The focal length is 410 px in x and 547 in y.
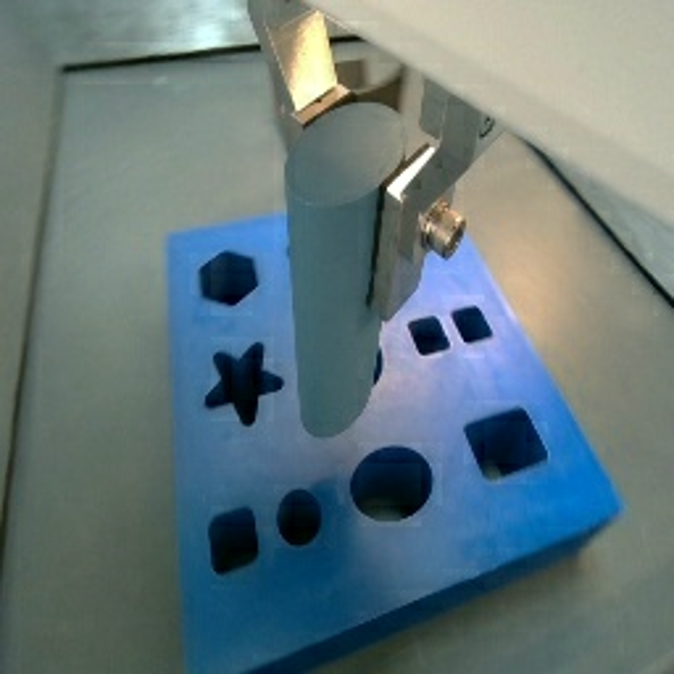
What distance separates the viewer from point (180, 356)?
0.254 meters

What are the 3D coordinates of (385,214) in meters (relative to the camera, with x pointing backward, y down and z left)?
(-0.116, -0.026, -0.016)

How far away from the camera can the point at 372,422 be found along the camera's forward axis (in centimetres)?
23.9

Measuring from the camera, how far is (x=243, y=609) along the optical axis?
0.611 feet

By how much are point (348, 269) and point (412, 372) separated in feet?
0.476

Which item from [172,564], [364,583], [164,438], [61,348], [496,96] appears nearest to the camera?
[496,96]

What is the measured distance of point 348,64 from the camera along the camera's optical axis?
506 mm

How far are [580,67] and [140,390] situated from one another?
0.987 ft

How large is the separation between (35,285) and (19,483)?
14.2cm

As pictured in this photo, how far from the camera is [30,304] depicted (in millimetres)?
333

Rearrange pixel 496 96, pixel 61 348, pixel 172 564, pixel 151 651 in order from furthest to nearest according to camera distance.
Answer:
pixel 61 348 → pixel 172 564 → pixel 151 651 → pixel 496 96

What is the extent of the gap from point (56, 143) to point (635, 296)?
0.602 metres

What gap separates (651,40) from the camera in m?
0.055

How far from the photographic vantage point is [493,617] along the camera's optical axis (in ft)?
0.774

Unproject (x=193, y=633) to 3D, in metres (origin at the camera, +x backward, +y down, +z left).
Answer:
(-0.180, 0.097, 0.060)

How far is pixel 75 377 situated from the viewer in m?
0.301

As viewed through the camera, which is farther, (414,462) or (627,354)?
(627,354)

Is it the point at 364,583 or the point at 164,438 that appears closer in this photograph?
the point at 364,583

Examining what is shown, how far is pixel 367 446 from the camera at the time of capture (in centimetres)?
23.1

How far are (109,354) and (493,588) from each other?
29.2cm

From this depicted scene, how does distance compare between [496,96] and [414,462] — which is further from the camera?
[414,462]

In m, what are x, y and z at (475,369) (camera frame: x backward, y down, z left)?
(-0.261, 0.014, -0.093)

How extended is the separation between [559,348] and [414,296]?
0.143 meters
